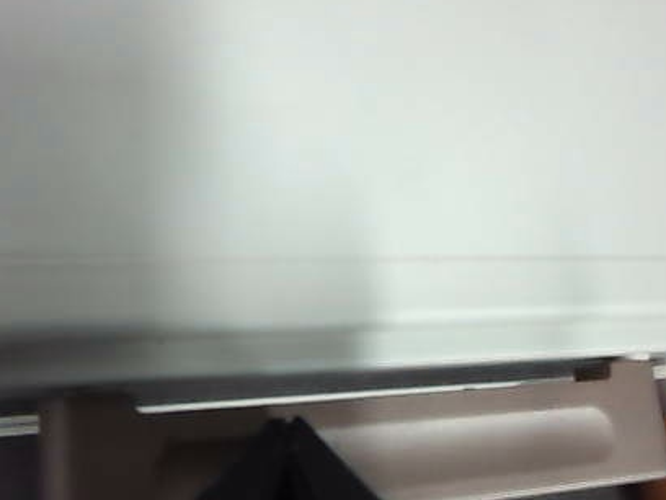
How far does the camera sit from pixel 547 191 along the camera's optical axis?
15.9 cm

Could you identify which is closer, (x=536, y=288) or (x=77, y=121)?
(x=77, y=121)

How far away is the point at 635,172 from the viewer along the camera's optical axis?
169 millimetres

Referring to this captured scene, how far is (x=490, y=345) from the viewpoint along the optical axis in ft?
0.47

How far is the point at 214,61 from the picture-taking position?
14.0 centimetres

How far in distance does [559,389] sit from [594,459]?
18 millimetres

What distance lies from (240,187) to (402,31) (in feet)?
0.17

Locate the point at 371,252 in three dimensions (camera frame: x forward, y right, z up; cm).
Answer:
(14.1, 0.7, 0.0)

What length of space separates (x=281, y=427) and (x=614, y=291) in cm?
7.8

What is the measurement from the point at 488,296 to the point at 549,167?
1.34 inches

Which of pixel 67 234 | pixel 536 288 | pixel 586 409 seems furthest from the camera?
pixel 586 409

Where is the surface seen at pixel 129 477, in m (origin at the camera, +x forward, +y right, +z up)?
(0.124, -0.035, -0.039)

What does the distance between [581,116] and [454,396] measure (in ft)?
0.22

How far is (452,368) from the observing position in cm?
14.6

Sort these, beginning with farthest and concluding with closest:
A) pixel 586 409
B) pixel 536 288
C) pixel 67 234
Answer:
pixel 586 409, pixel 536 288, pixel 67 234

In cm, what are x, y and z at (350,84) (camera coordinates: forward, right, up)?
(15.0, 0.3, 3.3)

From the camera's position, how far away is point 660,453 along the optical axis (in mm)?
181

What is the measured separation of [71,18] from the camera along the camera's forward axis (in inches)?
5.17

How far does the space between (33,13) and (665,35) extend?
0.14 metres

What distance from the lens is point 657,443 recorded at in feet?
0.59

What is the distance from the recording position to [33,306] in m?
0.12

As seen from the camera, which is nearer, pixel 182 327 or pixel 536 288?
pixel 182 327
